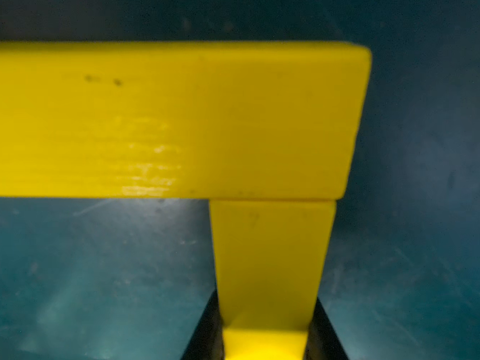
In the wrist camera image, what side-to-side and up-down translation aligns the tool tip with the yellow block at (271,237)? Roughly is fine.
Right: 0.00 m and up: 0.05 m
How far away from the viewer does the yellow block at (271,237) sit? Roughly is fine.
0.06 m
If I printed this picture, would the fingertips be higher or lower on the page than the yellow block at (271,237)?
Lower
